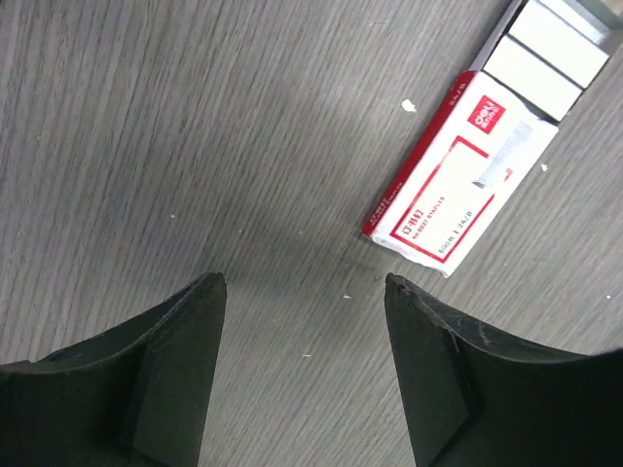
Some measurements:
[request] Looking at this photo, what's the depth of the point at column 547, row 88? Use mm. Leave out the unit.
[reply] 130
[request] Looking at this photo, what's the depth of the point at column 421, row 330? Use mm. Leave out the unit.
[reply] 102
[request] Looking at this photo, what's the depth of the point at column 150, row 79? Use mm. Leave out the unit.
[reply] 127
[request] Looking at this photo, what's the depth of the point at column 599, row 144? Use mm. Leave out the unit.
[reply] 150
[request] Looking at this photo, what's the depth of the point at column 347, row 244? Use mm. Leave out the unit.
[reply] 156
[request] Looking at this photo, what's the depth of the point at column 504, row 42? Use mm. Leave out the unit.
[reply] 124
